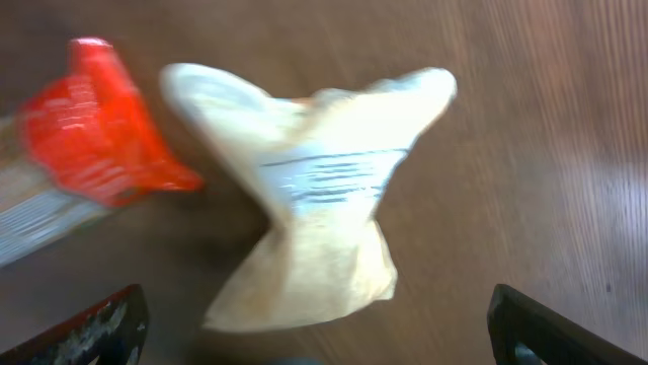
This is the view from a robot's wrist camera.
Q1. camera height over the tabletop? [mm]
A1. Around 191 mm

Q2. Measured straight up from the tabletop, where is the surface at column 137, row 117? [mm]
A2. Around 17 mm

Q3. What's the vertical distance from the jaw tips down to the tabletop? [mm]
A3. Around 130 mm

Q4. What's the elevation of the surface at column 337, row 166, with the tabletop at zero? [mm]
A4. Around 67 mm

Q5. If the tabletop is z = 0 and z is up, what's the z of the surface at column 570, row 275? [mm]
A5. Around 0 mm

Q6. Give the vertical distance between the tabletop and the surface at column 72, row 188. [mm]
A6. Around 38 mm

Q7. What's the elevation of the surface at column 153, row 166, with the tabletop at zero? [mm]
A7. Around 27 mm

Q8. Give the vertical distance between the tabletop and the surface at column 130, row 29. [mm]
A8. Around 0 mm

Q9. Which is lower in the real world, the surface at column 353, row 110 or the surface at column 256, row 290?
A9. The surface at column 353, row 110

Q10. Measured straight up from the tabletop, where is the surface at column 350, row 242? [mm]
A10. Around 71 mm

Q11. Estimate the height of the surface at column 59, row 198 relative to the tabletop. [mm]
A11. Around 36 mm

